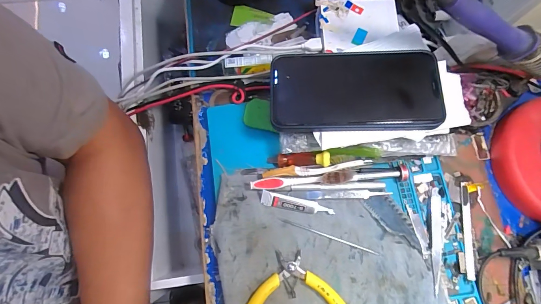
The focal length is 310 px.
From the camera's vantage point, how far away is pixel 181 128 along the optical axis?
53.9cm

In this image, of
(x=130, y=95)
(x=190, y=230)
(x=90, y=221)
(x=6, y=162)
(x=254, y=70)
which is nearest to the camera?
(x=6, y=162)

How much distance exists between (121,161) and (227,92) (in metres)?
0.139

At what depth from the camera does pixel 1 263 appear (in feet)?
0.888

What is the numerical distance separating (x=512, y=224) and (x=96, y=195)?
0.435 metres

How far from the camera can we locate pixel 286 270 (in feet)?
1.026

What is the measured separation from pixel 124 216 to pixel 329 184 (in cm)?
21.2

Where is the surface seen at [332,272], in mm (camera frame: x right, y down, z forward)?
(63, 123, 319)

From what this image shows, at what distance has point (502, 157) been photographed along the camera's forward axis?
346 mm

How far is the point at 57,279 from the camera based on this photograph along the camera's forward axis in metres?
0.329

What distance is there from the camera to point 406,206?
335 mm

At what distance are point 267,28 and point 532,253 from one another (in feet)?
1.226

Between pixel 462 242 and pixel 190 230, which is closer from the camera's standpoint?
pixel 462 242

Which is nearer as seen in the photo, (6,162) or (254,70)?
(6,162)

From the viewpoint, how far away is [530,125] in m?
0.341

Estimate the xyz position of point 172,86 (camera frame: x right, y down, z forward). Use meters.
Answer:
(-0.116, -0.078, 0.370)

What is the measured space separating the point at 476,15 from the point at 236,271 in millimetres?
301

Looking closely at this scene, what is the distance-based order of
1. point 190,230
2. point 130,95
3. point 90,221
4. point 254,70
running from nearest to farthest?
1. point 90,221
2. point 254,70
3. point 130,95
4. point 190,230

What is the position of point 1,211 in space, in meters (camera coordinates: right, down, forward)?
(-0.206, 0.046, 0.240)

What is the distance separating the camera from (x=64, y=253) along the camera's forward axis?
31.6cm

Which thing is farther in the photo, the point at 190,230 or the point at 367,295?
the point at 190,230

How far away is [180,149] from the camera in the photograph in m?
0.538

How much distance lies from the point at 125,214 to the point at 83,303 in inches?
3.65
